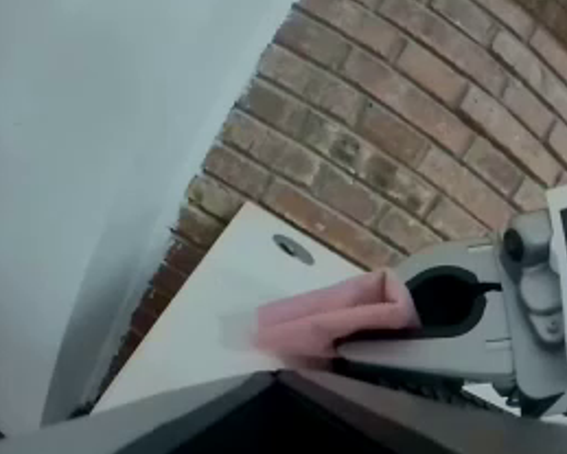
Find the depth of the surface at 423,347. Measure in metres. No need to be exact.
That's 0.17 m.
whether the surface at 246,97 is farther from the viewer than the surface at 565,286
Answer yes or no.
Yes.
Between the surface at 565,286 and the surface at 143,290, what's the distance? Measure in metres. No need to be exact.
Around 0.61 m, point to point.
